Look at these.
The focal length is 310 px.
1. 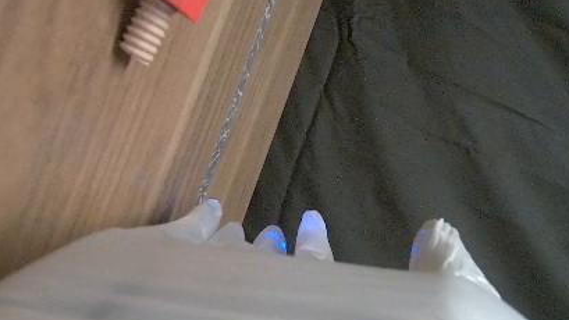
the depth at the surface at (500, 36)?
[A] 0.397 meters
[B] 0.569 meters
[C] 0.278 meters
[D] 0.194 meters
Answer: B
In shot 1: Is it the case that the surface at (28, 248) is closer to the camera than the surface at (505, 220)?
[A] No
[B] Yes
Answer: B
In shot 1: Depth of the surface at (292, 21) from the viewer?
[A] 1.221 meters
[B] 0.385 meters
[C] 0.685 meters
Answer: B
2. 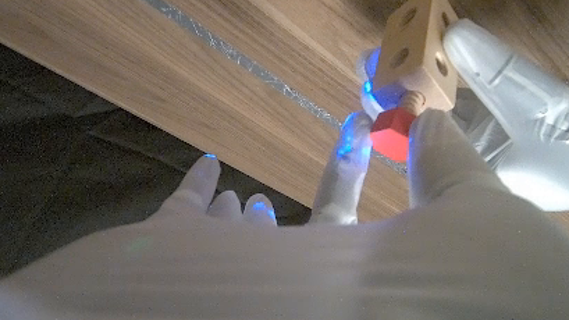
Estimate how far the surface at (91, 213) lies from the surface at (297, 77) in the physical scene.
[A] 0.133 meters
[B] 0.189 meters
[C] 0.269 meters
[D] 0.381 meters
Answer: D
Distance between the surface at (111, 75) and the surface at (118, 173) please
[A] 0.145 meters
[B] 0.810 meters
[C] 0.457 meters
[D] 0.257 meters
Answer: A
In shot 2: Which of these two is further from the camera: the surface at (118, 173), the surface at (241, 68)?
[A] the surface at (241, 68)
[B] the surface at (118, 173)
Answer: B
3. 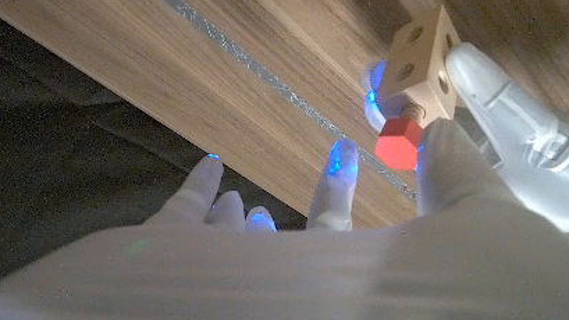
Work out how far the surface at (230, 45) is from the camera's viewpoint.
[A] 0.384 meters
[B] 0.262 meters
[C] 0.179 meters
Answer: A
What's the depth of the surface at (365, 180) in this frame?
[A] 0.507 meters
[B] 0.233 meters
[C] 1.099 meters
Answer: A
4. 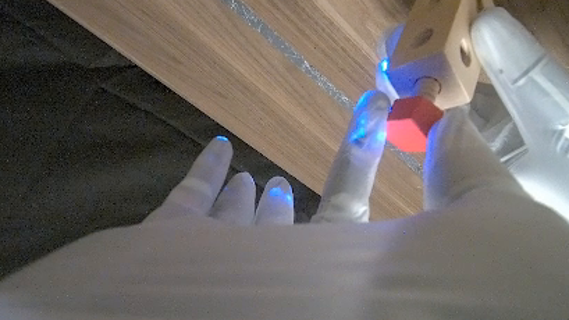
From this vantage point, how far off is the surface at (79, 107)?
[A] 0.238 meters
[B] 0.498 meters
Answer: B
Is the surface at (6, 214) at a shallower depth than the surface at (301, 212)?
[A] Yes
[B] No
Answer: A
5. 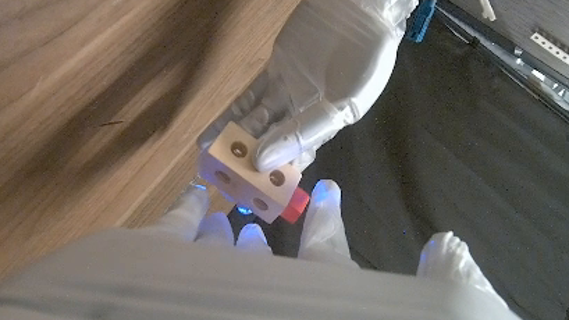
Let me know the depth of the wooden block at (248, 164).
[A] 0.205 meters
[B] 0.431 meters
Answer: A
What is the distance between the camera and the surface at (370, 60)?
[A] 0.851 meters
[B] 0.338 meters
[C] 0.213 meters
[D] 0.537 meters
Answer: C
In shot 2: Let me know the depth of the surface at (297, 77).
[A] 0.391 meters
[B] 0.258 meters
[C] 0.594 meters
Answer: A
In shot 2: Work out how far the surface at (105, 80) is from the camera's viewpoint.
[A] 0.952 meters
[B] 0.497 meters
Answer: B
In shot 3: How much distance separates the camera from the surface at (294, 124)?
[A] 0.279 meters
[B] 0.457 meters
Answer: B
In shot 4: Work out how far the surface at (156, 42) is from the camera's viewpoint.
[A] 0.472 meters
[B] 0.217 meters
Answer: A
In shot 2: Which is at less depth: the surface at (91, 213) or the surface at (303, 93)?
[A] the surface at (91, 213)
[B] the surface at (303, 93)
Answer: B
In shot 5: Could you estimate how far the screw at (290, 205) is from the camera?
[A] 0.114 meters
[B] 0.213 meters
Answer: B
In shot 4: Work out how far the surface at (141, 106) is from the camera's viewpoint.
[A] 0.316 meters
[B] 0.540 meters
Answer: B
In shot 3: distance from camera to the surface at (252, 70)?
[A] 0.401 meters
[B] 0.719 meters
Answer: A
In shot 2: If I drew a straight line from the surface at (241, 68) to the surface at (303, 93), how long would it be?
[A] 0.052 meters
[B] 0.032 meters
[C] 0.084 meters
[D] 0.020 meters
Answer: C
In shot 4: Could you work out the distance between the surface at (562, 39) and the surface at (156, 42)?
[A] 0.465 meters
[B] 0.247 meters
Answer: A
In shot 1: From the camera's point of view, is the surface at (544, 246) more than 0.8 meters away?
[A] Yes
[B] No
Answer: B
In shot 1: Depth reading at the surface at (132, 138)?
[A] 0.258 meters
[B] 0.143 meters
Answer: B
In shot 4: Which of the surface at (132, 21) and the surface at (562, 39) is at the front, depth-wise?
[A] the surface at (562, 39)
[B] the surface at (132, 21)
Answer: A
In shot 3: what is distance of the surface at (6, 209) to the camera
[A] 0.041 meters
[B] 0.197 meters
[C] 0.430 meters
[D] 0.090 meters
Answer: C
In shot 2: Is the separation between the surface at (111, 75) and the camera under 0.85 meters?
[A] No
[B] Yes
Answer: B
